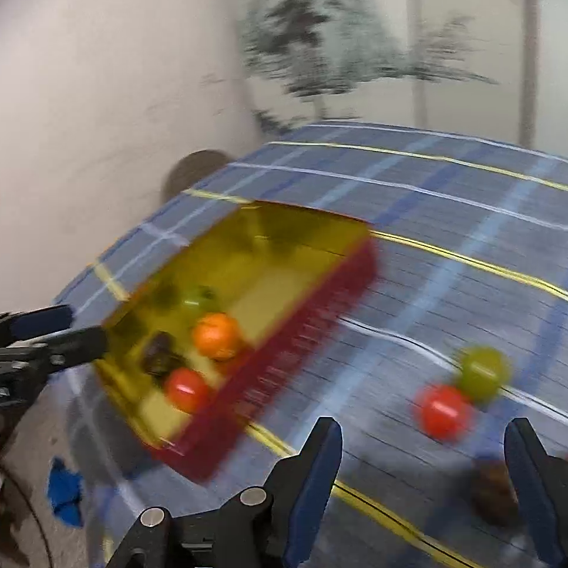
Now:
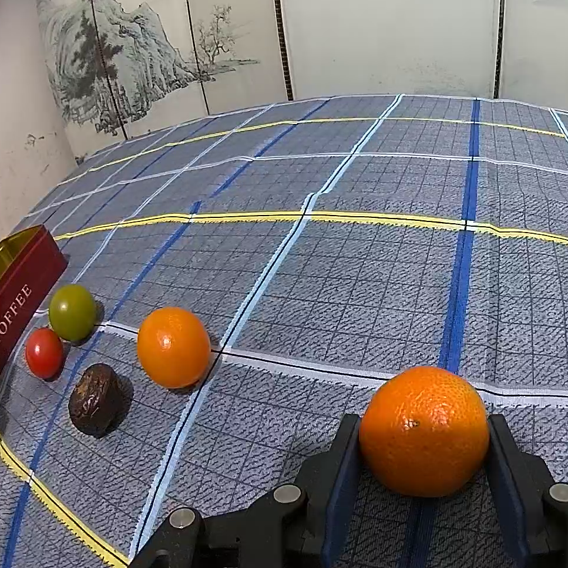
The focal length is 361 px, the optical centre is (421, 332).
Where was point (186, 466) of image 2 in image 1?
out of view
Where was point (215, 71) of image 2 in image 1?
[439, 74]
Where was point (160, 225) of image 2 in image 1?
[528, 288]
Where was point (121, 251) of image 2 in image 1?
[487, 301]
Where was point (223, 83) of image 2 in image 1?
[447, 90]
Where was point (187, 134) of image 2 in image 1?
[466, 156]
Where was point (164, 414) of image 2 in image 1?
out of view
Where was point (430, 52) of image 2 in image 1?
out of view
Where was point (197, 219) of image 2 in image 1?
out of view
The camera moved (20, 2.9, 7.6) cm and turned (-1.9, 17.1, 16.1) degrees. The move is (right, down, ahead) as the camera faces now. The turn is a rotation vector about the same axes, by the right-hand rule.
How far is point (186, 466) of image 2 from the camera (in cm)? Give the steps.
In image 1: out of view, so can't triangulate
Depth by eye ~ 11.4 cm
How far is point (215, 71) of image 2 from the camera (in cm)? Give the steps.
In image 1: (439, 74)
Lens distortion: too large to triangulate
Depth by eye ~ 75.3 cm
